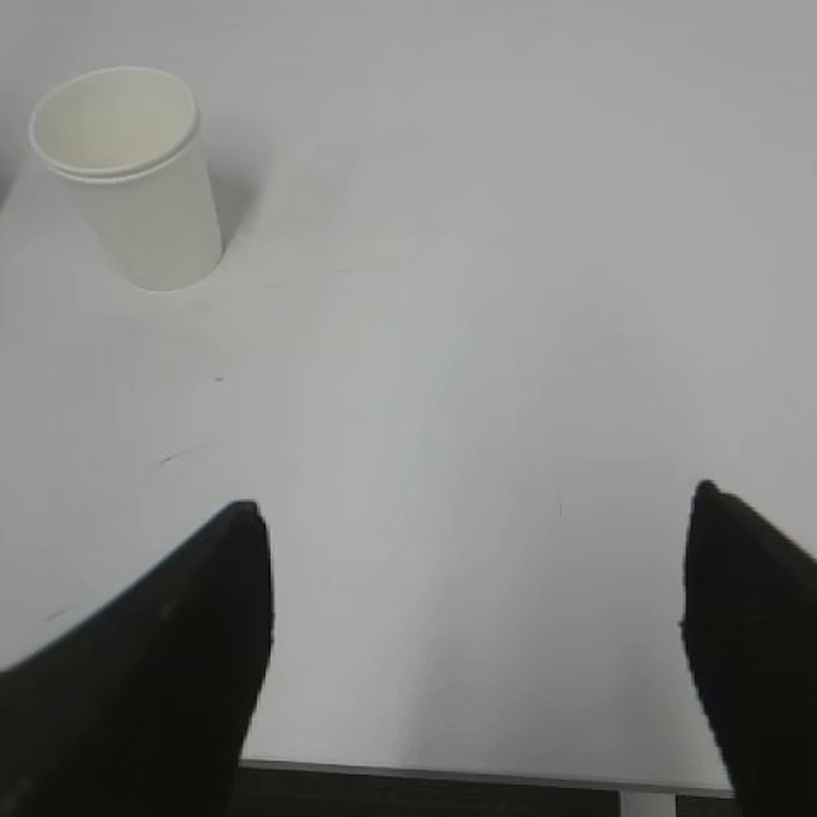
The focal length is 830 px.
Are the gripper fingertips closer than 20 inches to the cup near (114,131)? yes
